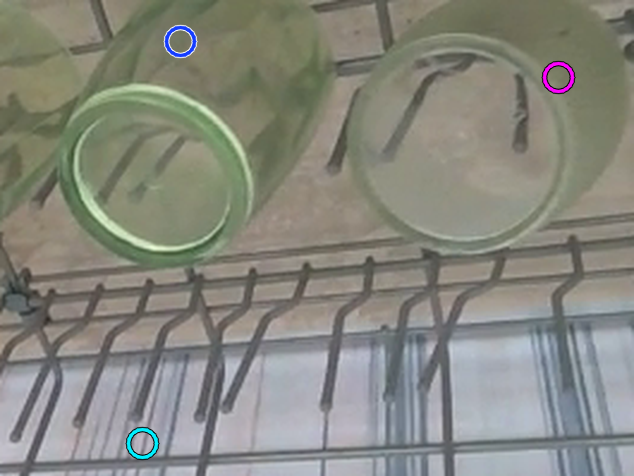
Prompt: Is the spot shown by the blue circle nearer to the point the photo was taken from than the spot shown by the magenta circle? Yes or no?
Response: no

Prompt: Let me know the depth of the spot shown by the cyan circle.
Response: around 512 millimetres

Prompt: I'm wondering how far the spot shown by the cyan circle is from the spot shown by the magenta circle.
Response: around 353 millimetres

